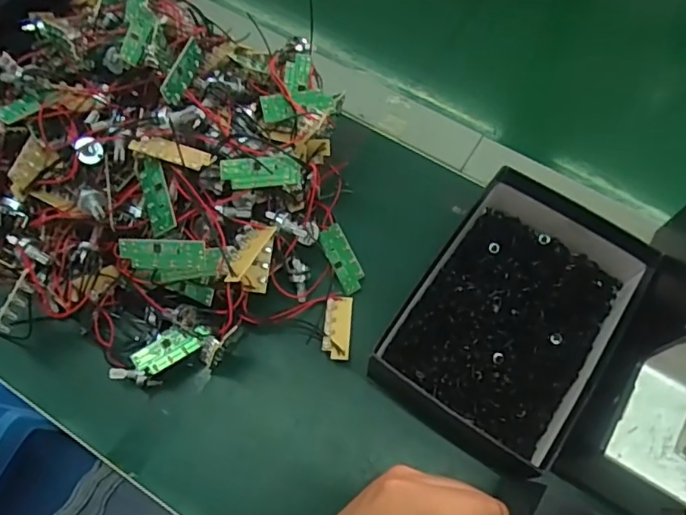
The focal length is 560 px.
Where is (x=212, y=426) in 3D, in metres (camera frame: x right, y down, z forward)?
(-0.081, 0.105, 0.349)

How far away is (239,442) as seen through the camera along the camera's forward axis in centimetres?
34.7

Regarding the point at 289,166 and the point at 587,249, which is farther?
the point at 587,249

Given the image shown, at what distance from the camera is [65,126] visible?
373 millimetres

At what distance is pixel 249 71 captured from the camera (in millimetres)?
371

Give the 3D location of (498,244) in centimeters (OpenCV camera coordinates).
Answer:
(10.7, -0.9, 38.7)

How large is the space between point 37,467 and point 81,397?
2.530 feet

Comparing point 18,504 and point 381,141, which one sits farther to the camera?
point 18,504

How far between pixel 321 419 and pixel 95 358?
0.151m

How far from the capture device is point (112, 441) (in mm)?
346

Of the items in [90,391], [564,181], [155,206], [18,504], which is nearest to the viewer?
[155,206]

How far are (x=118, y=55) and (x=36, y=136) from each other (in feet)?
0.250

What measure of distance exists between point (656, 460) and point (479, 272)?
0.154m

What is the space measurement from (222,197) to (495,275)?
0.619 feet

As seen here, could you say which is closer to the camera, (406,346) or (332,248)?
(406,346)

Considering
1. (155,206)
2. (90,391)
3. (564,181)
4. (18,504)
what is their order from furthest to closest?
1. (18,504)
2. (564,181)
3. (90,391)
4. (155,206)

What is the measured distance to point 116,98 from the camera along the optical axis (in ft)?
1.256

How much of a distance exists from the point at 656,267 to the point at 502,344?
102 millimetres

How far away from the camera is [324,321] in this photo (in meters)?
0.369

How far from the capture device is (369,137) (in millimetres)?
440

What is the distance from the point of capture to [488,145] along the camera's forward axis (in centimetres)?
43.7

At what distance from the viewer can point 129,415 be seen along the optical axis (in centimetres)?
35.1

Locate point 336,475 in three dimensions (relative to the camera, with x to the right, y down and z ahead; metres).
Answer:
(-0.004, 0.131, 0.335)
